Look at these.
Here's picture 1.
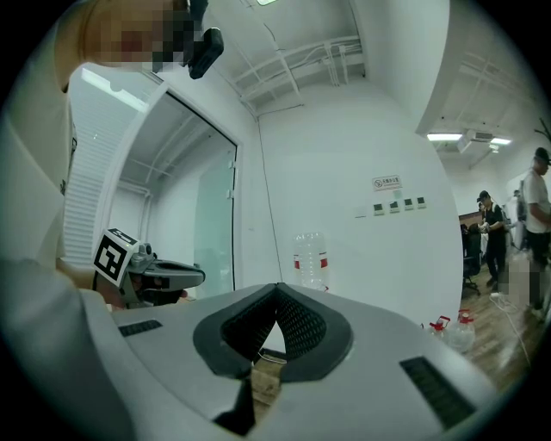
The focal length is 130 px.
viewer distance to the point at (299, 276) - 888 mm.
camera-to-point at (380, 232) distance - 866 mm.
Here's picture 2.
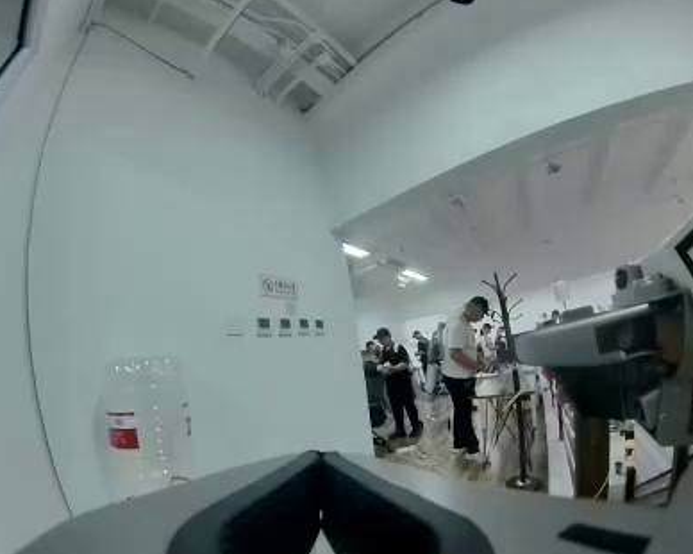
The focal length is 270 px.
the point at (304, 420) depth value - 1237 mm.
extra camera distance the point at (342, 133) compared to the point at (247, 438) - 1119 mm.
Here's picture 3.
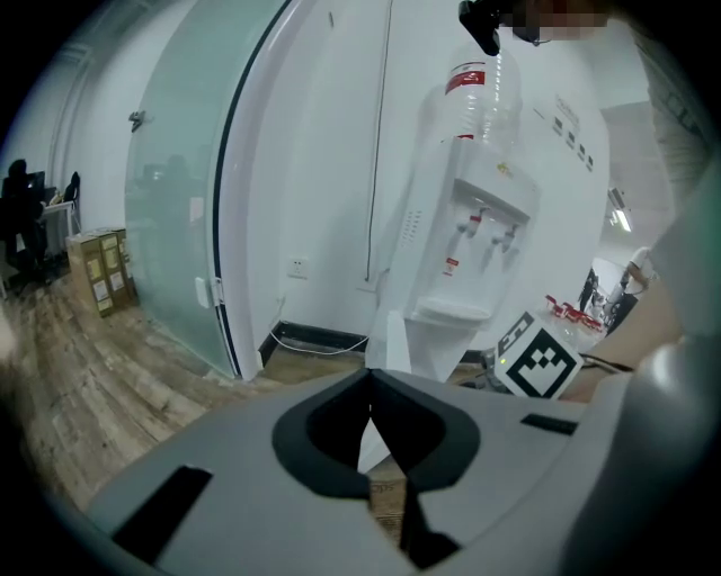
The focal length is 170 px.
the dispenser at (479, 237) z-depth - 370 mm.
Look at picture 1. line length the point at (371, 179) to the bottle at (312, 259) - 847 mm.
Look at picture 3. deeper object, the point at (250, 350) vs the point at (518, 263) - The point at (250, 350).
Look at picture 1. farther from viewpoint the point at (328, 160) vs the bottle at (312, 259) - The point at (328, 160).
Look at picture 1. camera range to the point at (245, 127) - 1424 mm.
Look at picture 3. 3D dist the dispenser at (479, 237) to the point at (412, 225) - 186 mm.
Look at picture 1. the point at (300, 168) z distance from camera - 1242 mm.
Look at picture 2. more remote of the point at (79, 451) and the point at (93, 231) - The point at (93, 231).
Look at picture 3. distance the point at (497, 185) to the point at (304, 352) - 915 mm.
